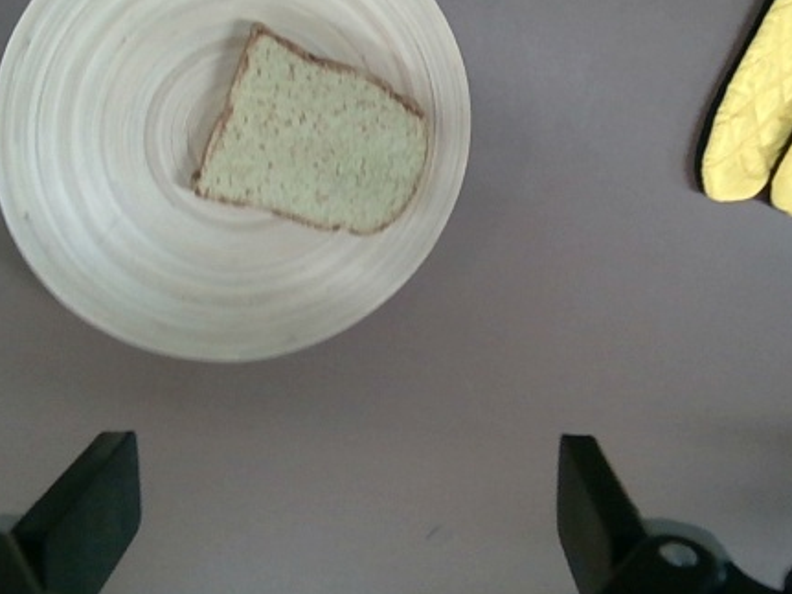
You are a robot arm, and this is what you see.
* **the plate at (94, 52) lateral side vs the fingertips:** Left
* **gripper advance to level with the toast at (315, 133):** 318 millimetres
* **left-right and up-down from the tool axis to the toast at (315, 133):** 42 millimetres left, 83 millimetres up
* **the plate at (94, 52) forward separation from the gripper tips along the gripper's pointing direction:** 264 millimetres
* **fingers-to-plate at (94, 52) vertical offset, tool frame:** 130 millimetres up
